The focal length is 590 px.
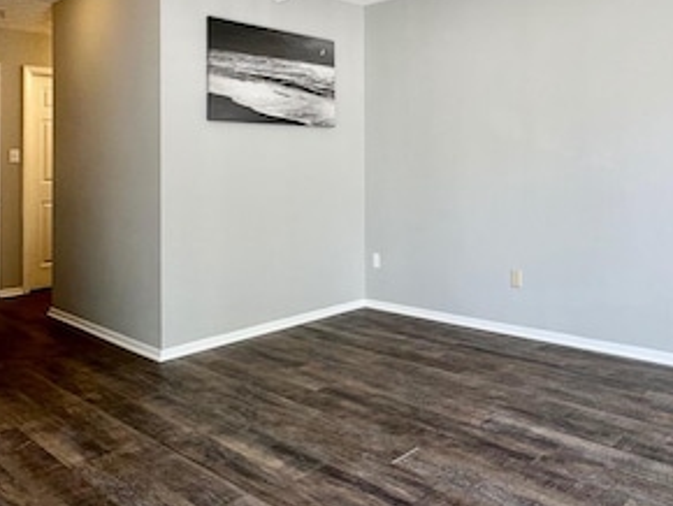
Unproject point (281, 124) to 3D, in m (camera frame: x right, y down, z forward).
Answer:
(-0.37, -0.98, 4.41)

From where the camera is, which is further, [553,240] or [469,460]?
[553,240]

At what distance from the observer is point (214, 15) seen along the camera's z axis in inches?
155

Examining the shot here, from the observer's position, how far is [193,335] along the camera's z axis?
4.15 metres

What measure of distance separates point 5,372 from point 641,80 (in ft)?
13.4

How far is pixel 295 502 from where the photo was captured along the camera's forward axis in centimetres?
232

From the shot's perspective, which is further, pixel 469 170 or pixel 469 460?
pixel 469 170

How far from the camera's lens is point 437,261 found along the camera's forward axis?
4.56 m

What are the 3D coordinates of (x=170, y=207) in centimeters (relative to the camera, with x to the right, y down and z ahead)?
(-97, -32, 393)

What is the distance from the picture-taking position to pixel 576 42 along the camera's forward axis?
11.2 feet

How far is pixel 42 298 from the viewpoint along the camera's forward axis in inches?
242

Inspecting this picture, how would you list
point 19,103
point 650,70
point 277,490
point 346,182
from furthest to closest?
point 19,103, point 346,182, point 650,70, point 277,490

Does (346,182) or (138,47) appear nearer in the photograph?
(138,47)

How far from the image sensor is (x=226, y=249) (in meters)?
4.25

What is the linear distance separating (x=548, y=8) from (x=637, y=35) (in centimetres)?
66

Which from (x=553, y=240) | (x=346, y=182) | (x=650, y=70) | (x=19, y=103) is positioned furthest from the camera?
(x=19, y=103)

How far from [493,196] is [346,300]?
1602 mm

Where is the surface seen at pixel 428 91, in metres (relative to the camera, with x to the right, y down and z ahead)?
(0.73, -1.27, 4.41)

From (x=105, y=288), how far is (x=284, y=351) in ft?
4.52

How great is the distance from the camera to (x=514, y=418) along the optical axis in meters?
2.83

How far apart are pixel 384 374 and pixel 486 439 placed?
3.16 feet

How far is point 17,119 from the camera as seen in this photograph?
6114 mm

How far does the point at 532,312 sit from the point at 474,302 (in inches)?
19.3
